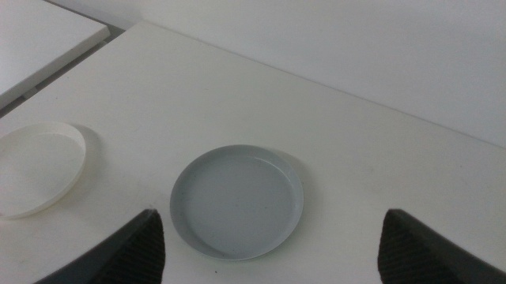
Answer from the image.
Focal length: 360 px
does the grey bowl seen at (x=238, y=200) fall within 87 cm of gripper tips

Yes

